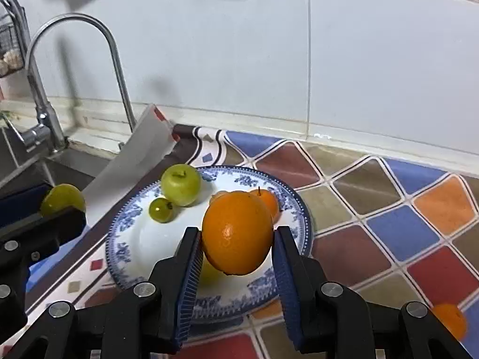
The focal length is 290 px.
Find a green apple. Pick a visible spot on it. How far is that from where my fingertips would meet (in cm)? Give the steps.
Where the fingertips would meet: pixel (239, 236), depth ≈ 12.9 cm
Green apple: pixel (179, 182), depth ≈ 31.9 cm
Ahead = object depth − fingertip depth = 31.9 − 12.9 = 19.0 cm
Right of the fingertips ≈ -6.6 cm
Down from the fingertips ≈ -0.8 cm
Distance = √(ahead² + right² + down²) = √(19.0² + (-6.6)² + (-0.8)²) = 20.1 cm
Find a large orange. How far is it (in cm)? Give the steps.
Pixel: (236, 224)
Opposite edges: (237, 191), (237, 274)
Apparent size = 274 − 191 = 83 px
Physical size ≈ 3.4 cm
Depth = focal length × physical size ÷ apparent size = 290 × 3.4 ÷ 83 = 11.9 cm
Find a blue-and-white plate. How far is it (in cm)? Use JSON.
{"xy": [137, 241], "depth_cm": 29.2}
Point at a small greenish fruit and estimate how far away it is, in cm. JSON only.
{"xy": [161, 207], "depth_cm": 31.1}
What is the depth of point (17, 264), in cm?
8.9
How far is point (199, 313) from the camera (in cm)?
21.3
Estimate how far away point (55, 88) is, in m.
0.596
